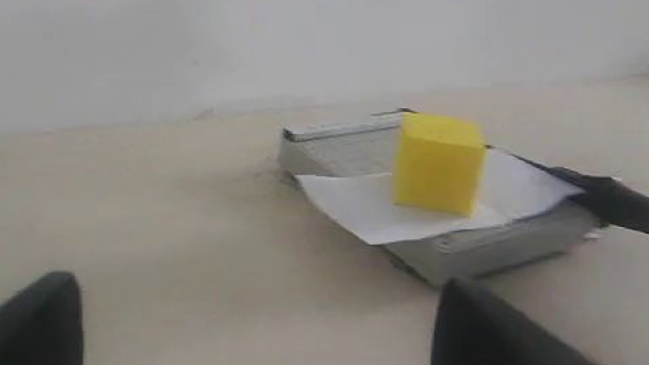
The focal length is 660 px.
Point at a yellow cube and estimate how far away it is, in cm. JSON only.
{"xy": [440, 157], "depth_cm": 52.3}
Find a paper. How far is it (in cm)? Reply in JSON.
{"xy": [515, 192], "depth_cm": 59.0}
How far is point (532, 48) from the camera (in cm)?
98.9
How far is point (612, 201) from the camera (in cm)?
56.3
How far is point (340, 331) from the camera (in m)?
0.449
